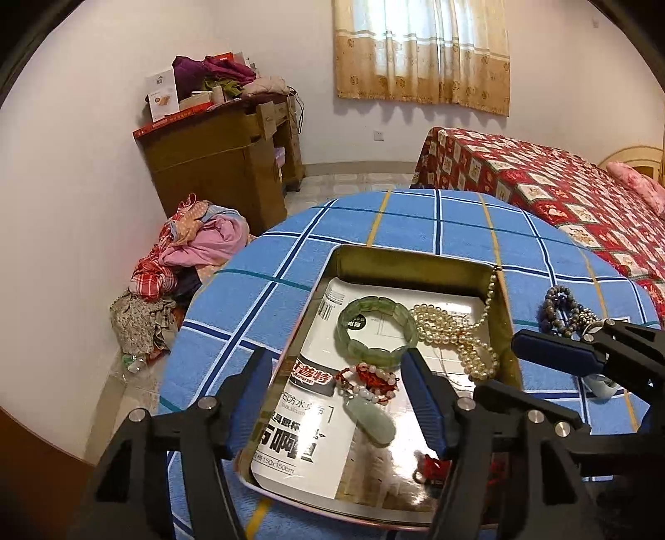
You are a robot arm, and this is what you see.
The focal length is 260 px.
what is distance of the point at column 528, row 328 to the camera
The depth is 19.3 cm.

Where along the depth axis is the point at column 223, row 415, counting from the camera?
That's 7.0 cm.

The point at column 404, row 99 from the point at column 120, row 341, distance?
It's about 232.8 cm.

